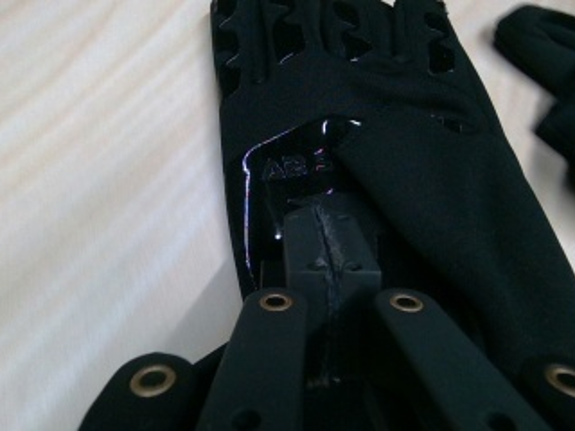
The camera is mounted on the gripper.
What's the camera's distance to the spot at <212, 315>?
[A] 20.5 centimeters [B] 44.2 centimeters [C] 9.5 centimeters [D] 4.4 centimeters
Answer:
C
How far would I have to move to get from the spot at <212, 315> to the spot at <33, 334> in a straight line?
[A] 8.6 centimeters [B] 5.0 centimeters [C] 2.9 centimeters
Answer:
B
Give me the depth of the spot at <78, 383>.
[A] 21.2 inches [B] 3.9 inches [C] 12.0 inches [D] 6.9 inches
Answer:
B
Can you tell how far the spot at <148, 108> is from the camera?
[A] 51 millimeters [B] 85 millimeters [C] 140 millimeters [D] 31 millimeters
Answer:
C
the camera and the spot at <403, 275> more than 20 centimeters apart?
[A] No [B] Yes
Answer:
A
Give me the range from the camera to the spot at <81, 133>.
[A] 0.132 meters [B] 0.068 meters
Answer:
A
